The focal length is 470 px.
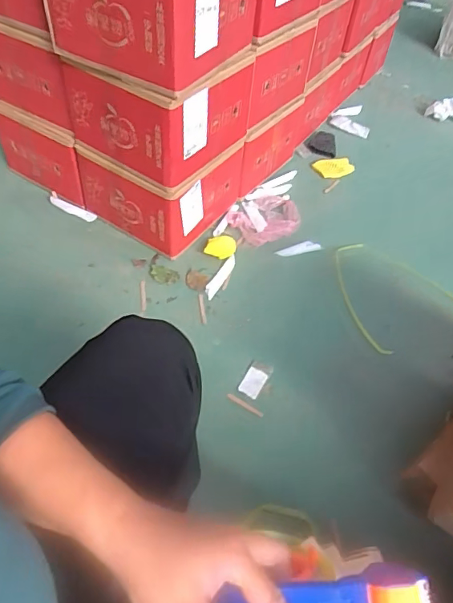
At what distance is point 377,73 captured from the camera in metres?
1.85

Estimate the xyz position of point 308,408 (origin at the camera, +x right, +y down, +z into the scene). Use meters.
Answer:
(0.162, 0.212, 0.943)

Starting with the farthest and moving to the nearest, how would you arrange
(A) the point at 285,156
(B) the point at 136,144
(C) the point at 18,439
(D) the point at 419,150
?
(D) the point at 419,150 → (A) the point at 285,156 → (B) the point at 136,144 → (C) the point at 18,439

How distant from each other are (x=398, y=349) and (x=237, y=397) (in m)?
0.39

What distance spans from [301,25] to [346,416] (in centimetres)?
88.5

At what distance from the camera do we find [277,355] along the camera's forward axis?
100.5 cm

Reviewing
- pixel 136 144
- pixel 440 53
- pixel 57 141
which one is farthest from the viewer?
pixel 440 53

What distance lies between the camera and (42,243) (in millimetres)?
1210

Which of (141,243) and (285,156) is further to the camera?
(285,156)

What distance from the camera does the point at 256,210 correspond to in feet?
4.13

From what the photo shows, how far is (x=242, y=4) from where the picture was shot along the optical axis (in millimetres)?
838

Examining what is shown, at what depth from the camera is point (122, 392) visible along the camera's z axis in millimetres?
480

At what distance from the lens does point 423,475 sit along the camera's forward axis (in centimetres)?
80.0

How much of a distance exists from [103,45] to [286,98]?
21.16 inches

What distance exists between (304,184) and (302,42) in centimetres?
39.2

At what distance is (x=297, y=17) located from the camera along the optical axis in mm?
1026

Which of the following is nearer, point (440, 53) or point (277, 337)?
point (277, 337)

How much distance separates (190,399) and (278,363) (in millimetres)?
520

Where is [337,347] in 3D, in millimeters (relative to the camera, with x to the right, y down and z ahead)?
(241, 100, 1028)

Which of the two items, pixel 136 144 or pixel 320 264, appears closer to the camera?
pixel 136 144

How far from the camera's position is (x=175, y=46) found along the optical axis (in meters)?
0.76

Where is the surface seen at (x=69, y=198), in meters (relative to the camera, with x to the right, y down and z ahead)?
(-0.414, -0.273, 1.220)

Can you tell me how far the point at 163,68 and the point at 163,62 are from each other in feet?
0.04
